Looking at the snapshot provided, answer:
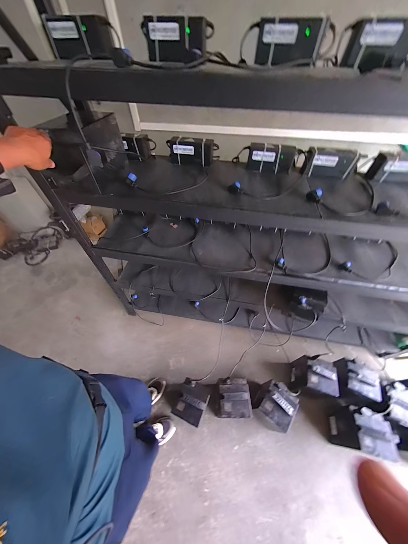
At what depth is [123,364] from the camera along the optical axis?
124.3cm

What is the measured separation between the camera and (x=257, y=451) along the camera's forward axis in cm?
97.9

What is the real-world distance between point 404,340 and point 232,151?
1708mm

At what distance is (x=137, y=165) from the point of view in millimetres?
779

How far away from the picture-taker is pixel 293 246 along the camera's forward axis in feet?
2.886

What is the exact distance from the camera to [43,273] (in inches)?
66.28

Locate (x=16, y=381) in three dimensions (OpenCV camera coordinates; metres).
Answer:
(-0.238, 0.140, 0.229)

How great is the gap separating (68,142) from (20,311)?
156.6cm

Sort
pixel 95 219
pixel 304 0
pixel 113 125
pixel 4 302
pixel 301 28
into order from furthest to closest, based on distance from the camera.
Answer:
pixel 95 219 → pixel 4 302 → pixel 304 0 → pixel 113 125 → pixel 301 28

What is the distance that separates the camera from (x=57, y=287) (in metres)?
1.597

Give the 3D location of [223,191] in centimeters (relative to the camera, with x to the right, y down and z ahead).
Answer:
(7.3, -29.7, 66.8)

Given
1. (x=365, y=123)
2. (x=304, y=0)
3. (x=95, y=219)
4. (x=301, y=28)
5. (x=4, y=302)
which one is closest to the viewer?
(x=301, y=28)

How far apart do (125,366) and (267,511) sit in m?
1.043

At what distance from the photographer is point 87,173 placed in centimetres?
57.6

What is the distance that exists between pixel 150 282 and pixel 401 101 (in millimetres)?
1247

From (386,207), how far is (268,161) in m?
0.432

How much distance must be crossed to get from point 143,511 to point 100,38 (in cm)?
187.3

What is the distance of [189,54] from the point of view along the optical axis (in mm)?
402

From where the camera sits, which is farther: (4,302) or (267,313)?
(4,302)

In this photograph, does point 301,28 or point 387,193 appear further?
point 387,193

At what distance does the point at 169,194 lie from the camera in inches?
25.45

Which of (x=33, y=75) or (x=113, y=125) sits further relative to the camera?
(x=113, y=125)

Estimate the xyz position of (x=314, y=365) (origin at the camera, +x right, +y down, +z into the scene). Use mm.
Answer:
(604, 511, 985)
